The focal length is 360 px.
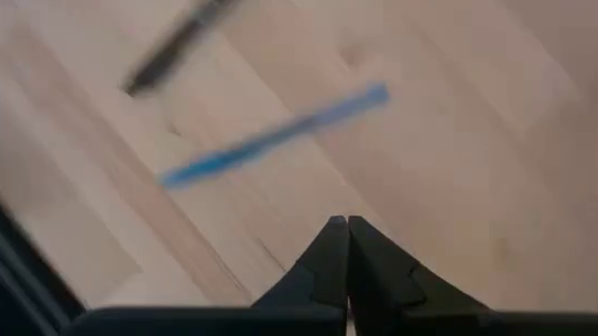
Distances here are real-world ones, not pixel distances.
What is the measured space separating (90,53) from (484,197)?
0.267m

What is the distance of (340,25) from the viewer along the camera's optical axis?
220 millimetres

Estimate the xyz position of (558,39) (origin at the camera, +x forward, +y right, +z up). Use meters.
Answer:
(0.203, 0.153, 0.076)

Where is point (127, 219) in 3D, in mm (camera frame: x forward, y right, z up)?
(236, -112, -34)

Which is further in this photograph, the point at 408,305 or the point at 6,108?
the point at 6,108

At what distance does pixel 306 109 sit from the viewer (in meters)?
0.222

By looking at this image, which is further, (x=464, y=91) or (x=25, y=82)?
(x=25, y=82)

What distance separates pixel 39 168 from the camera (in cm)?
24.5

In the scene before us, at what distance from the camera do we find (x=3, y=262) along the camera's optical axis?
0.246m

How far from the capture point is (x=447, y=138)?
211mm

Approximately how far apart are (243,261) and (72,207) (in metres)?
0.122

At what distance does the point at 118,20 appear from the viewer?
0.782 ft

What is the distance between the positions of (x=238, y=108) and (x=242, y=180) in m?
0.045

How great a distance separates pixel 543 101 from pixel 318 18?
0.144 metres

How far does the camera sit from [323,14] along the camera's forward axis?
0.221 meters

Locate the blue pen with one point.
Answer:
(274,134)

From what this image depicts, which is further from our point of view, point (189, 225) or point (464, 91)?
point (189, 225)

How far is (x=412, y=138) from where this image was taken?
213 mm
